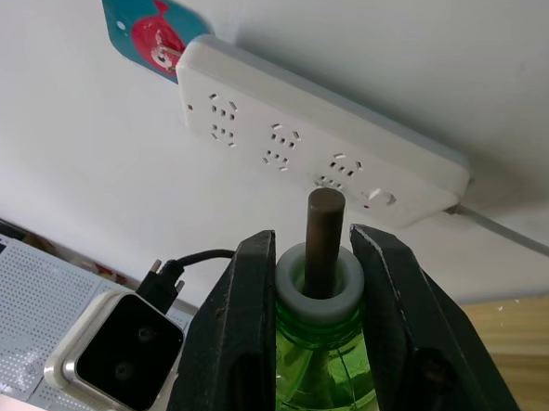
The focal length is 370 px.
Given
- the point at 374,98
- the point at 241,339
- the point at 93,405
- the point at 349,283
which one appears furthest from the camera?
the point at 374,98

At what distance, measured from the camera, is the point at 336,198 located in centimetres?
7.4

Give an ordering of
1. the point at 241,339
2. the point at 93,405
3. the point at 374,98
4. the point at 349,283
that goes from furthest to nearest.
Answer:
the point at 374,98
the point at 93,405
the point at 349,283
the point at 241,339

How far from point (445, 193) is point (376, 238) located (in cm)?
11.4

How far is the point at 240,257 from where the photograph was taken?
0.08 m

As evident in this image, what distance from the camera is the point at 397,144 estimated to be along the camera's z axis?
0.17m

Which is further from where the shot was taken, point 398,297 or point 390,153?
point 390,153

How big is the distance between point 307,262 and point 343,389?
0.116ft

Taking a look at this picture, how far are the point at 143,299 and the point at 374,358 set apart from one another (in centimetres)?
13.2

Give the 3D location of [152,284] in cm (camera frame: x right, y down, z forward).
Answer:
(-6.3, 4.1, 18.9)

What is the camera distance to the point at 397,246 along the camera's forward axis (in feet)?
0.26

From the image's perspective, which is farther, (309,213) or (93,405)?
(93,405)

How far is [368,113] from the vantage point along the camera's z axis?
178 mm

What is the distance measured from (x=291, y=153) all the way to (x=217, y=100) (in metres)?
0.05

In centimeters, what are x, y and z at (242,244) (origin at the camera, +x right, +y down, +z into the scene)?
(-0.7, 0.9, 8.4)

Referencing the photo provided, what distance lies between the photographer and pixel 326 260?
0.08m

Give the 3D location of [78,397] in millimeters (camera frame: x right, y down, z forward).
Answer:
(-79, 78, 148)

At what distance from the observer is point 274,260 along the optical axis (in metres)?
0.09

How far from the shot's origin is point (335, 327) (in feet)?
0.26

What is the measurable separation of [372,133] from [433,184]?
39 mm

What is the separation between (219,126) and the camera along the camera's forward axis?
0.692 feet

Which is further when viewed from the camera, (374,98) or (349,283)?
(374,98)
